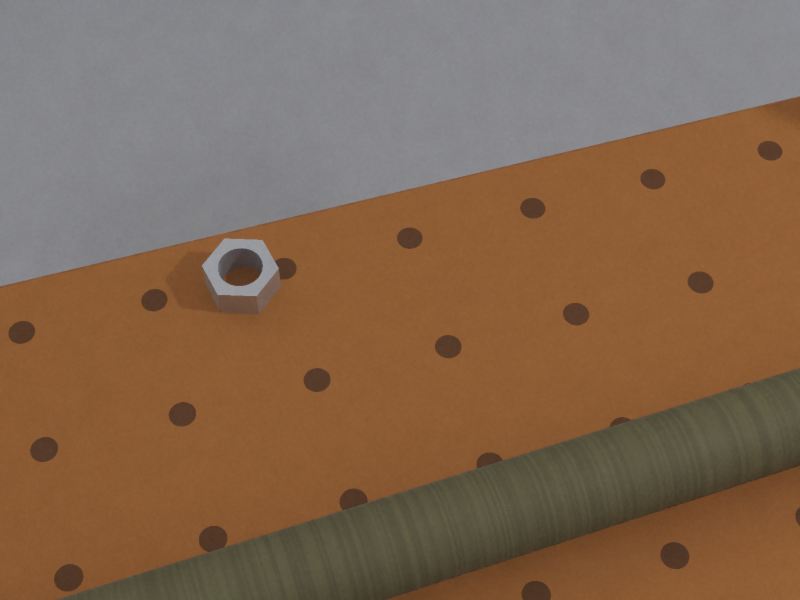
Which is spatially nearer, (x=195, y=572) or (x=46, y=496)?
(x=195, y=572)

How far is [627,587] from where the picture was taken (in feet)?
1.33

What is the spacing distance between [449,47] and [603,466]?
130.4 centimetres

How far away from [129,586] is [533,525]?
0.335ft

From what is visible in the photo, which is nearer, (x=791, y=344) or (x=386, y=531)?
(x=386, y=531)

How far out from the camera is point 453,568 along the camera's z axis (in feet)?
1.29

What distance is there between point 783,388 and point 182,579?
0.538ft

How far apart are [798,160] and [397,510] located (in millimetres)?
180

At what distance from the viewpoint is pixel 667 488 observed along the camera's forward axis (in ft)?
1.31

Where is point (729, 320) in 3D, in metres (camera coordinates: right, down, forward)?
(0.095, 0.006, 0.449)

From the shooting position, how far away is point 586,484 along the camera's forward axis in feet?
1.29

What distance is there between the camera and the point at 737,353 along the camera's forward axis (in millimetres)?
443

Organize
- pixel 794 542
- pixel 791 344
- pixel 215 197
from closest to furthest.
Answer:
pixel 794 542 → pixel 791 344 → pixel 215 197

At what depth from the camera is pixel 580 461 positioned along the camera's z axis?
397 mm

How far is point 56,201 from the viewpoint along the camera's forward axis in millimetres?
1556

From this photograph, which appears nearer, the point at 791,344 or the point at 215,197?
the point at 791,344

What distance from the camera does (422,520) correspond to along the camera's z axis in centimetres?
38.9

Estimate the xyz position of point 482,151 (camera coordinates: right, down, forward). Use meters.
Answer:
(0.085, -0.152, 1.590)

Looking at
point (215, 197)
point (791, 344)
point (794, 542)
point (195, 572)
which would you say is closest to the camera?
point (195, 572)

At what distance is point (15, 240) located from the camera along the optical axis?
1.53m

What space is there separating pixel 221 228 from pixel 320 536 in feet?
3.84

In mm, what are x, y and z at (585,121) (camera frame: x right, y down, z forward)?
(193, -186, 1610)

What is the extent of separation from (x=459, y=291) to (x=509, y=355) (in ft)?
0.08
